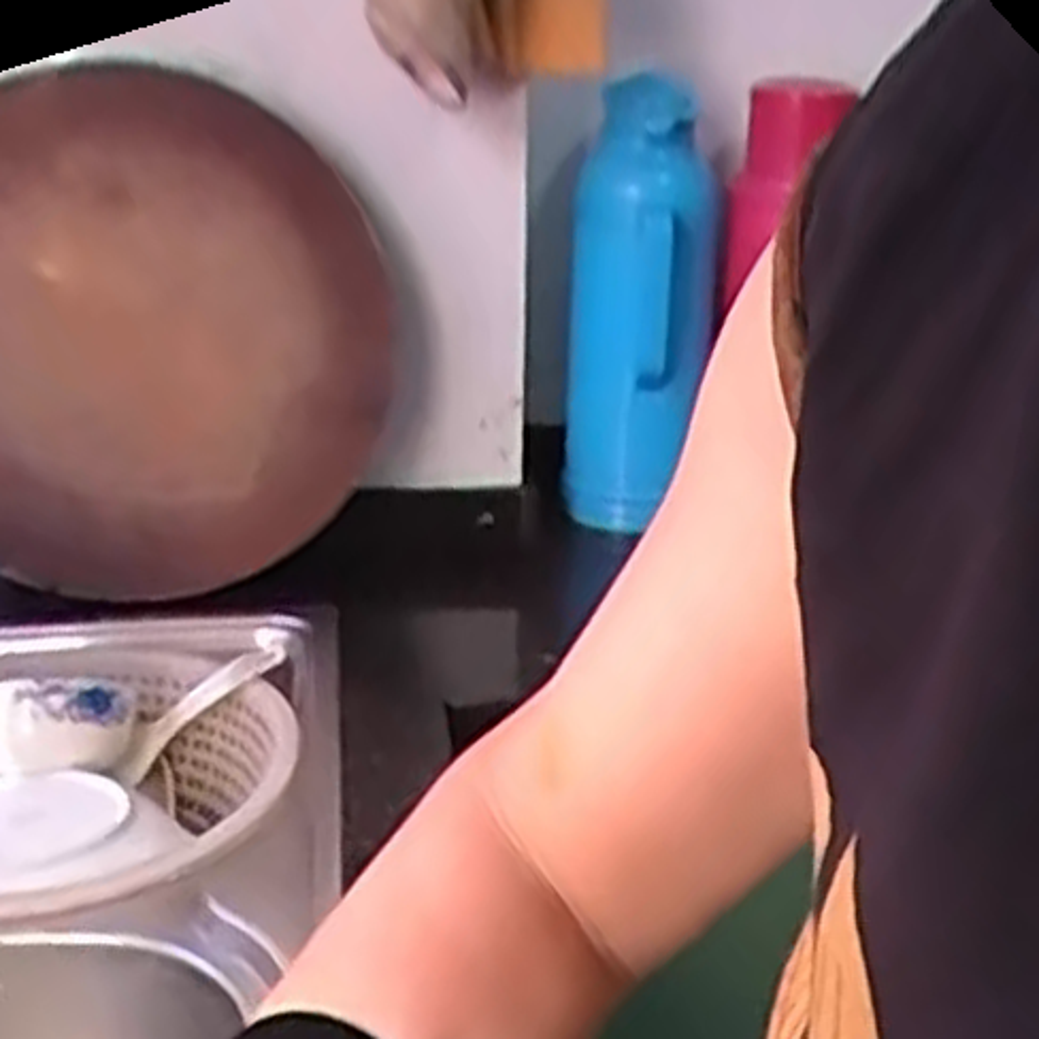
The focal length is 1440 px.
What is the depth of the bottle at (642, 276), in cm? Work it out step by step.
Endpoints: (657, 71), (625, 535)
Physical size ≈ 38.5 cm
Size in pixels = √((657 − 625)² + (535 − 71)²) = 465 px
Distance = focal length × physical size / size in pixels = 1440 × 38.5 / 465 = 119.2 cm
